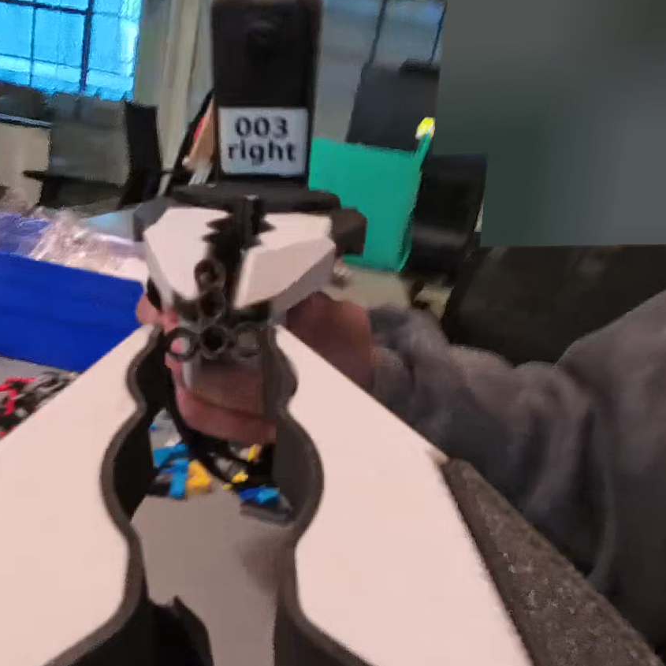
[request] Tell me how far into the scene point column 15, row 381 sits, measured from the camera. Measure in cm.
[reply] 50.7 centimeters.
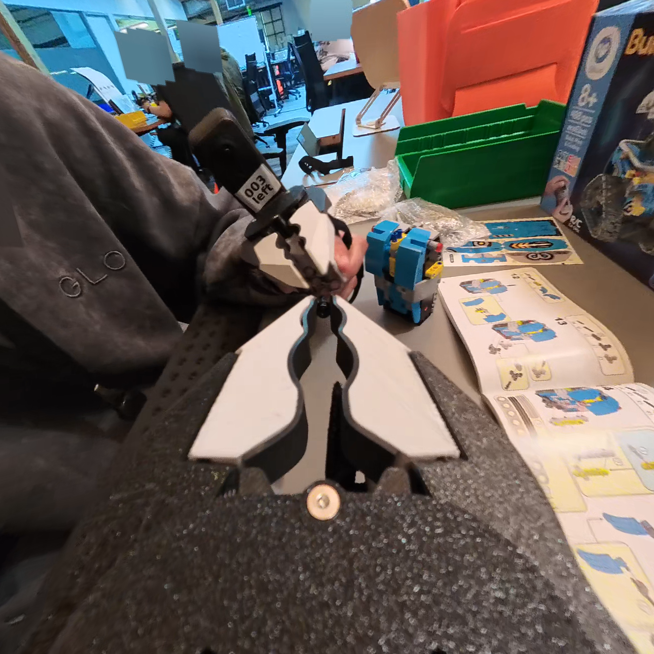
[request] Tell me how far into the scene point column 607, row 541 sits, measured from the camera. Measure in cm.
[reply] 17.6 centimeters.
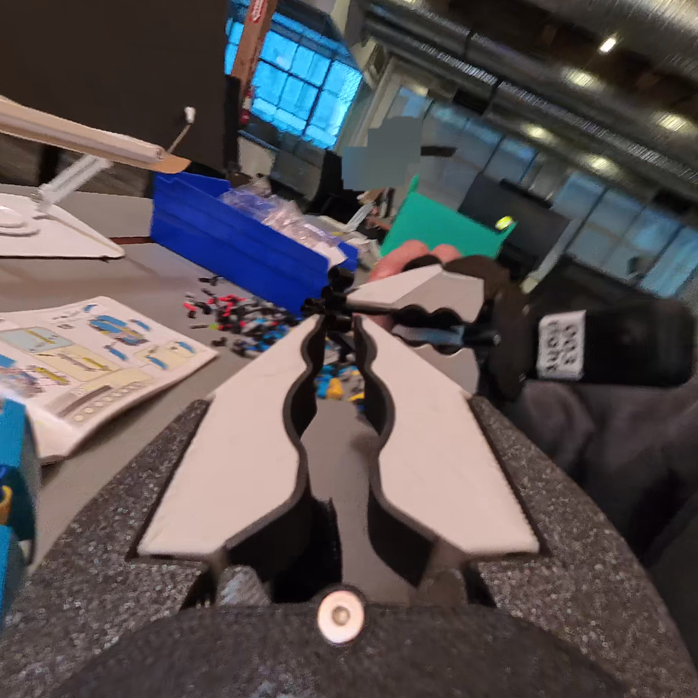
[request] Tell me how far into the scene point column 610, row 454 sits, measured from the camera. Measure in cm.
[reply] 37.7 centimeters.
